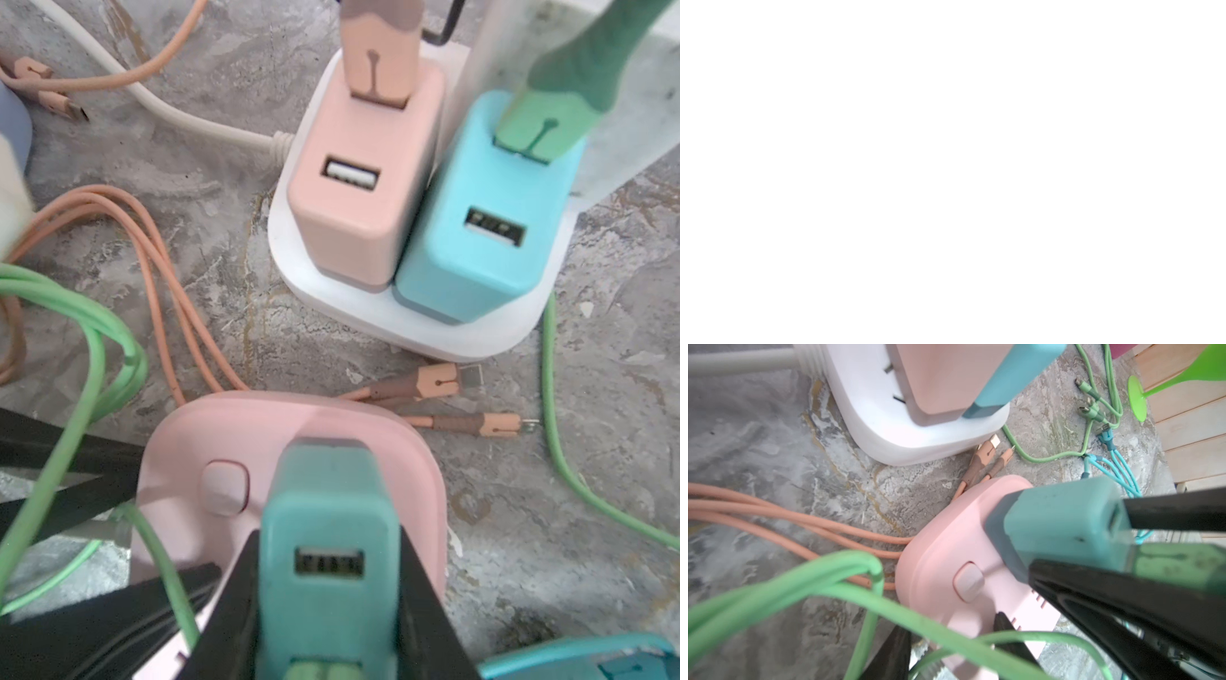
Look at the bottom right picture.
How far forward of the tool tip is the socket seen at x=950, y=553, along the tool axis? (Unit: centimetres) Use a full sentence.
The fingertips would draw level with the socket seen at x=950, y=553 after a forward move of 0.7 centimetres.
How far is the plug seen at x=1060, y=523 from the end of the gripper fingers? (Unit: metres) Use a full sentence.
The distance separating the plug seen at x=1060, y=523 from the fingertips is 0.069 metres.
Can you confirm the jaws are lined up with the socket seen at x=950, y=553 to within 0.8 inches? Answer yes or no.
no
